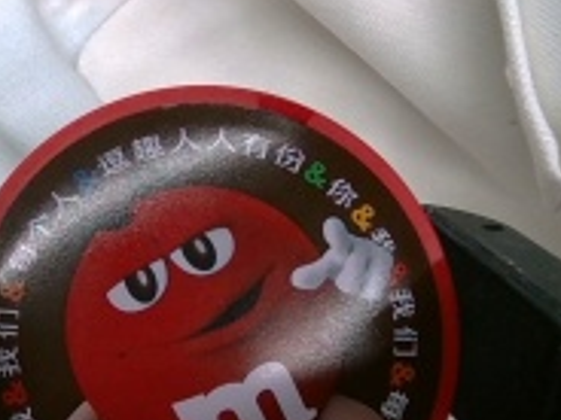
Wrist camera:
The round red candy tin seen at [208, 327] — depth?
8.2 cm
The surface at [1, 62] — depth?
17.1 cm
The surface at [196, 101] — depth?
8.8 cm
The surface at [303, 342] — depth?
8.5 cm
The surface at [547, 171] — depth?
12.8 cm
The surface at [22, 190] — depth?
8.2 cm
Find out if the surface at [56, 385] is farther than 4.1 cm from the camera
yes
